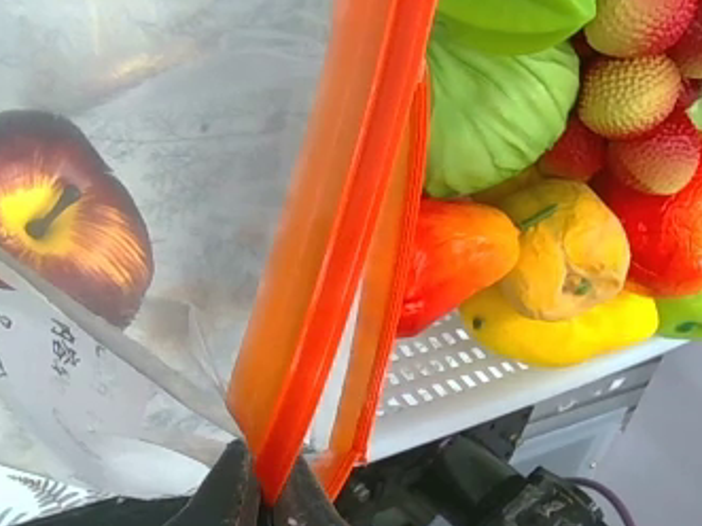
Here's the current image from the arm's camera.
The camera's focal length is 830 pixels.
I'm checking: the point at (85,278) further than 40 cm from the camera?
no
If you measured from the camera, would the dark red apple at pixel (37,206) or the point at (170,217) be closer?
dark red apple at pixel (37,206)
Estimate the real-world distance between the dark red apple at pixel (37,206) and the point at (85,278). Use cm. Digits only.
2.3
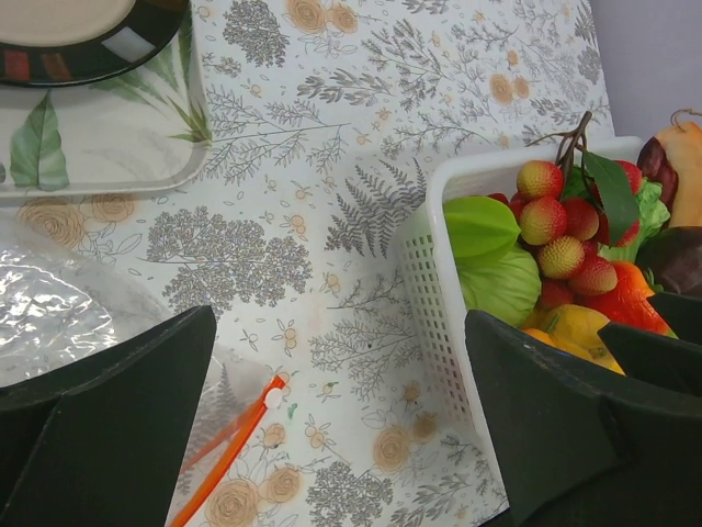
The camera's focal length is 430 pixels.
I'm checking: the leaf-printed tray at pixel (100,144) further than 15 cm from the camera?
yes
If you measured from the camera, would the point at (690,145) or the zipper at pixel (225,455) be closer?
zipper at pixel (225,455)
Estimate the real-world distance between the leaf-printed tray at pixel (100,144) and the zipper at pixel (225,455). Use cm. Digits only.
23.0
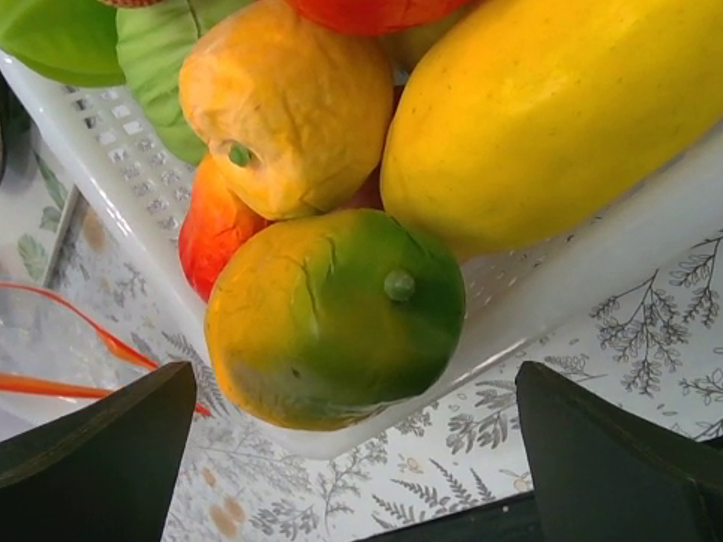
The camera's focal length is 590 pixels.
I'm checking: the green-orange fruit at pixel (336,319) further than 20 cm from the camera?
no
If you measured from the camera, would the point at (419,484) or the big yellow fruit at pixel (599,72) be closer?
big yellow fruit at pixel (599,72)
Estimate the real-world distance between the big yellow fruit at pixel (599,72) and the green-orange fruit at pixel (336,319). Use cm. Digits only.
6.8
